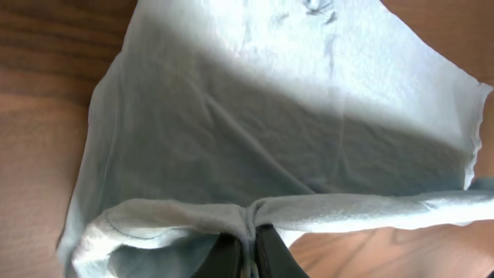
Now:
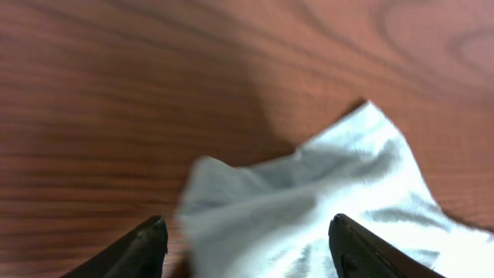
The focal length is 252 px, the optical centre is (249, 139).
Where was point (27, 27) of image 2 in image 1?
out of view
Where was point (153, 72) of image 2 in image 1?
out of view
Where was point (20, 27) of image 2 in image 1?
out of view
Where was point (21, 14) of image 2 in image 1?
out of view
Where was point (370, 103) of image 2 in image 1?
out of view
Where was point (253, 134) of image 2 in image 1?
out of view
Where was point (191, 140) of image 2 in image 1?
out of view
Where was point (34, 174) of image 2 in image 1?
out of view
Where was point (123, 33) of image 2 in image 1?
out of view
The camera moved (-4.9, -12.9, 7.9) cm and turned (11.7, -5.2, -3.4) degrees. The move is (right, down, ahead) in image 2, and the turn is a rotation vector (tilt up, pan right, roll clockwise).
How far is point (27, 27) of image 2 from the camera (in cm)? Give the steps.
In image 1: out of view, so can't triangulate
Estimated depth: about 9.8 cm
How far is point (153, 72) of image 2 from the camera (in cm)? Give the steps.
In image 1: out of view, so can't triangulate
Estimated depth: about 11.7 cm
